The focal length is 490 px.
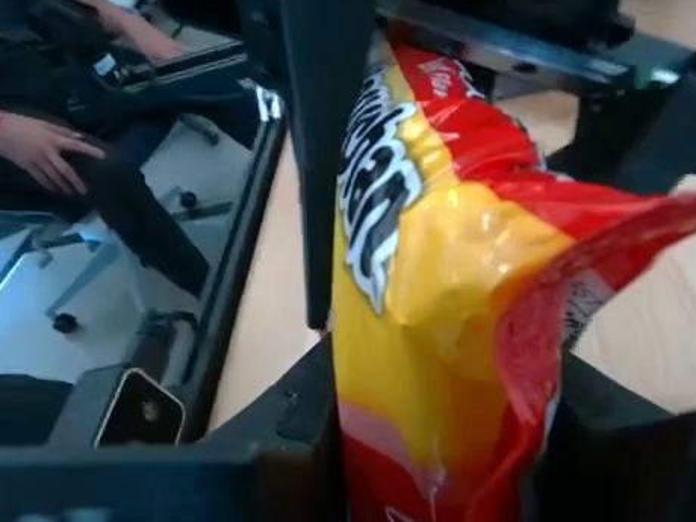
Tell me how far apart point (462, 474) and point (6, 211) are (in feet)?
4.259

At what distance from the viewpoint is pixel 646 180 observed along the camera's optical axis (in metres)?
0.118

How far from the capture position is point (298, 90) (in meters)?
0.102

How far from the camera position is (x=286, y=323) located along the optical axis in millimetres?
279

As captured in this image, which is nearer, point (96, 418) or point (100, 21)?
point (96, 418)

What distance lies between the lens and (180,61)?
55.9cm

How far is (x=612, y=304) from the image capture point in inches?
8.85

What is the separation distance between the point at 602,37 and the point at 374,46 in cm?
6.1

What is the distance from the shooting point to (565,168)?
141 mm

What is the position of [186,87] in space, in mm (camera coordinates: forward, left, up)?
(551, 179, 194)

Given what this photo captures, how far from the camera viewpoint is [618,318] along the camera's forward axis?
0.219m

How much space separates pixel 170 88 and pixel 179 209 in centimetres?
132.3

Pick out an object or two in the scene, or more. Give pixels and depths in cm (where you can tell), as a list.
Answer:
- person [31,114]
- packet [454,326]: 5.5 cm

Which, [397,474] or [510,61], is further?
[510,61]

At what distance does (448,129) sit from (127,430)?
18.7 centimetres

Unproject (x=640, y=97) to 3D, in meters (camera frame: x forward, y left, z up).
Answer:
(0.119, -0.073, 0.041)

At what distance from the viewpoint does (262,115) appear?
0.457m

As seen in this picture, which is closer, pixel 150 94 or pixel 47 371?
pixel 150 94
